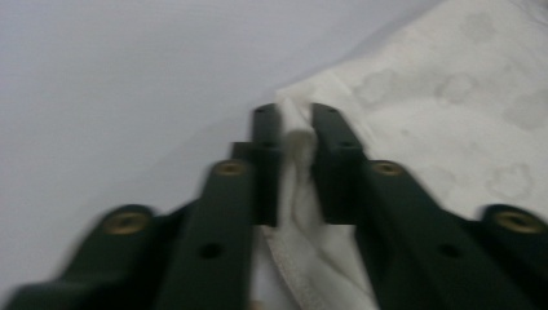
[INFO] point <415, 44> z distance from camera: 13.3 centimeters
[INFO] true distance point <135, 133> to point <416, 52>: 12.8 centimeters
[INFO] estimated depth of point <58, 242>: 8.7 centimeters
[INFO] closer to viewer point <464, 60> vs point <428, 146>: point <428, 146>
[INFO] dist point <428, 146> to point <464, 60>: 5.9 centimeters
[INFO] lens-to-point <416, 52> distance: 13.0 centimeters
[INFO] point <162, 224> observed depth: 6.2 centimeters
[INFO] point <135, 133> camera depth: 10.4 centimeters
